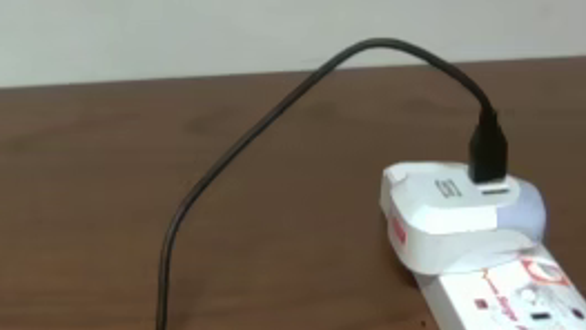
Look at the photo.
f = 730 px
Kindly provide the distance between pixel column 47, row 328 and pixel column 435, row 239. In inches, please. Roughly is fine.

Around 8 inches.

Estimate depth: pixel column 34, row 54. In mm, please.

575 millimetres.

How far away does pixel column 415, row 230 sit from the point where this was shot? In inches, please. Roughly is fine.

14 inches, roughly.

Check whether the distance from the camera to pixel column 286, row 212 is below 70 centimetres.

Yep

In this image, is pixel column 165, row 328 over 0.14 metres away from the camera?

Yep

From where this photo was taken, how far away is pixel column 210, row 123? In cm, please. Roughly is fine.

The camera is 54 centimetres from pixel column 210, row 123.

